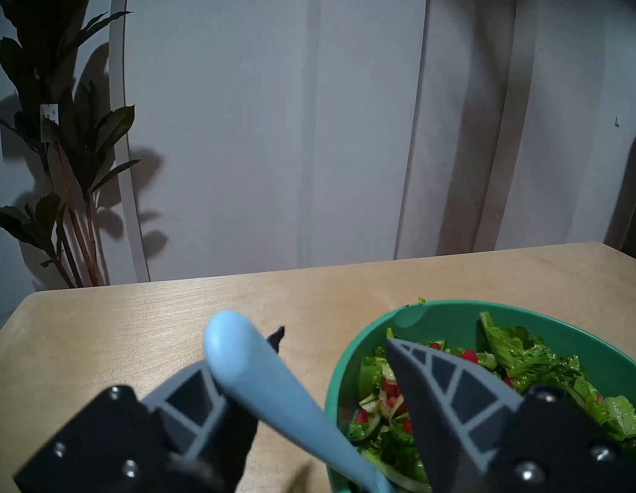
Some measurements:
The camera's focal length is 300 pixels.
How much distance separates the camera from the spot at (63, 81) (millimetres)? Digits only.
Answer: 917
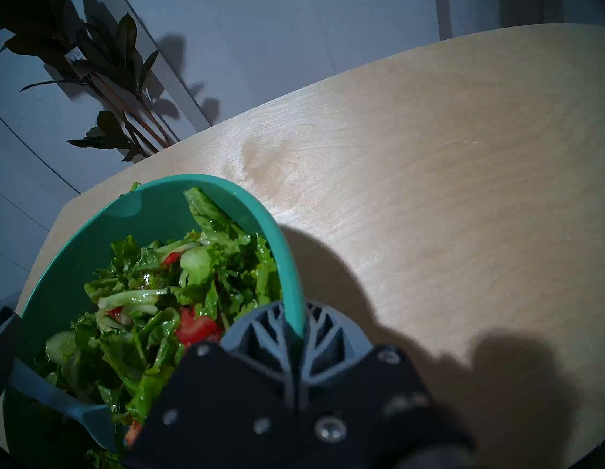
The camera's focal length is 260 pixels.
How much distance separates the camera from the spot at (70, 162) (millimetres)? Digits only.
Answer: 1553
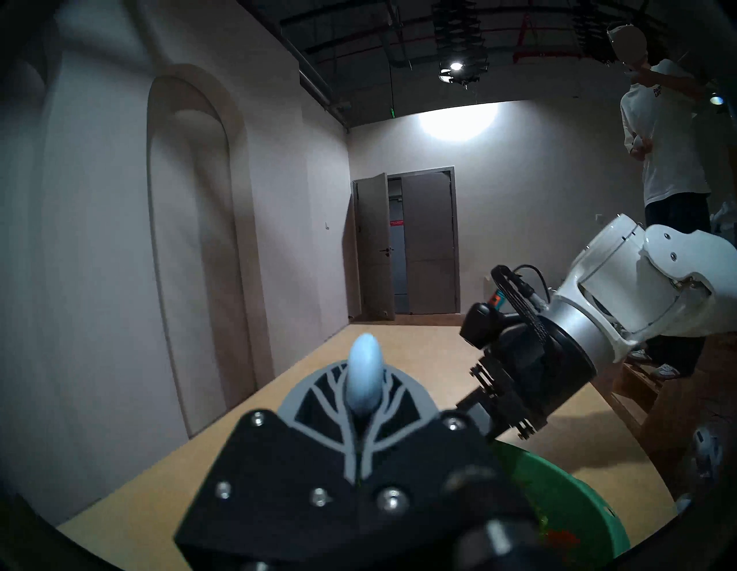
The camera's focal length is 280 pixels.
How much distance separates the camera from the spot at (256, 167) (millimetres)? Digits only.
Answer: 1990
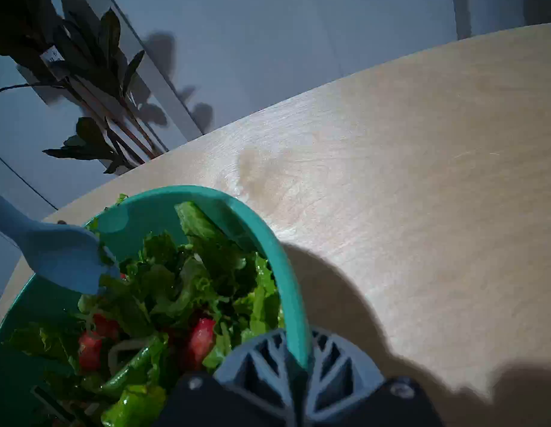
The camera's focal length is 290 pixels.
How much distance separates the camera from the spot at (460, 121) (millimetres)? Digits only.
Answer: 227
